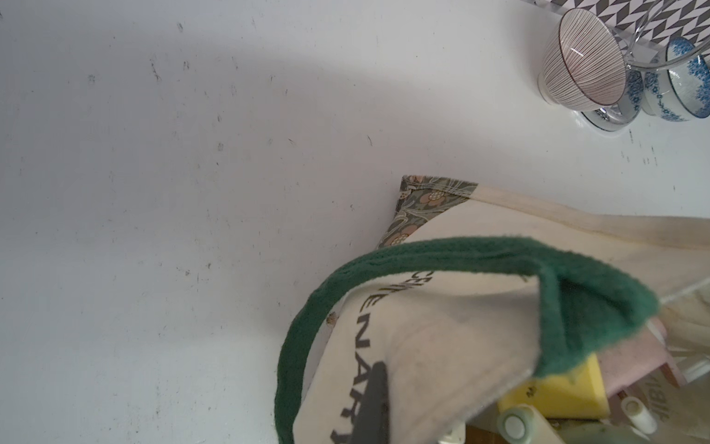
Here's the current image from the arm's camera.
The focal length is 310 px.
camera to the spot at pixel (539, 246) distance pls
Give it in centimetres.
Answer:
7.4 cm
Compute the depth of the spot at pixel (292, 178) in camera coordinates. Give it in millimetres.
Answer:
303 mm
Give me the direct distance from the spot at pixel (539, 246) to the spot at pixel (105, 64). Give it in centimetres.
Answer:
34.0 cm
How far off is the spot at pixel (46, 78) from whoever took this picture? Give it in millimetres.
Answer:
243 mm
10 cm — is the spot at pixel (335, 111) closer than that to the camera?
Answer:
nope
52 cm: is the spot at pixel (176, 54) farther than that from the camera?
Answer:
nope
